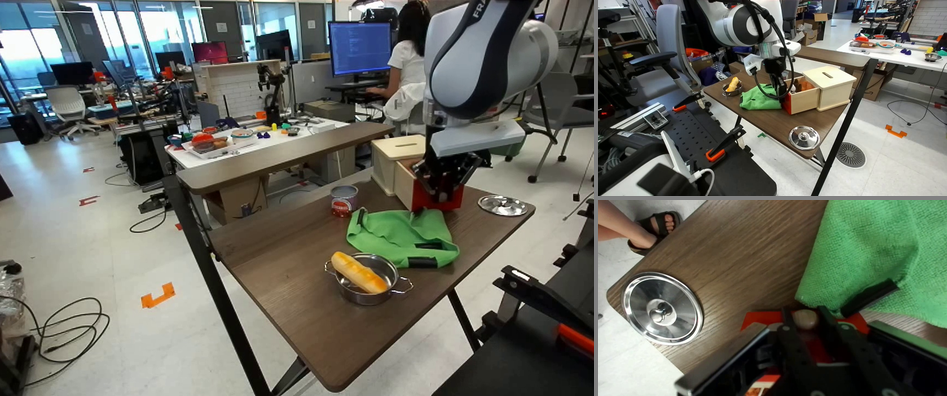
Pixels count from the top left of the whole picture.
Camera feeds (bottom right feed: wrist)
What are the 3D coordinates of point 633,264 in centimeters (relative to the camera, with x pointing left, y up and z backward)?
(69.3, 17.1, -99.7)

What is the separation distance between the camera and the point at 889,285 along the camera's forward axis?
0.159m

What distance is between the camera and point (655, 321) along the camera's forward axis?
245mm

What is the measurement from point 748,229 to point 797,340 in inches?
5.09

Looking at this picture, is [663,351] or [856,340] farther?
[663,351]

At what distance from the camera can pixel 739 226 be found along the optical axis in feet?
0.632

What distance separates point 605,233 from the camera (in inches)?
31.24

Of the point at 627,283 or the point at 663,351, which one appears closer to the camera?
the point at 627,283

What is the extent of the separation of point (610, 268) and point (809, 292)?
121.6 cm

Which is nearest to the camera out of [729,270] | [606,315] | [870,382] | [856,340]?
[870,382]

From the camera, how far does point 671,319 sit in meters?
0.243

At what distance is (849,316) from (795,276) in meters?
0.066

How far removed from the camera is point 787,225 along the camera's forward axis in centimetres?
18.7

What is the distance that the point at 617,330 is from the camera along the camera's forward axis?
1184 mm

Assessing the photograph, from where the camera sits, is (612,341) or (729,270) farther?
(612,341)

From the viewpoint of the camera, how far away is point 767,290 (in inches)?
8.55

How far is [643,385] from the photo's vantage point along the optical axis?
136.8 centimetres

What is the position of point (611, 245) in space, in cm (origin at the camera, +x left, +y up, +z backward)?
(78.0, 26.0, -97.3)

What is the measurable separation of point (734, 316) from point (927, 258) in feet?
0.653

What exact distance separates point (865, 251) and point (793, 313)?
83 millimetres

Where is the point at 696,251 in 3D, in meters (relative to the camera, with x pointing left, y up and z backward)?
(0.079, 0.049, -0.208)

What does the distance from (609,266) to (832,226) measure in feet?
4.039

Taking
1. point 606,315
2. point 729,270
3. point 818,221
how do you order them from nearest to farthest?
point 818,221 < point 729,270 < point 606,315
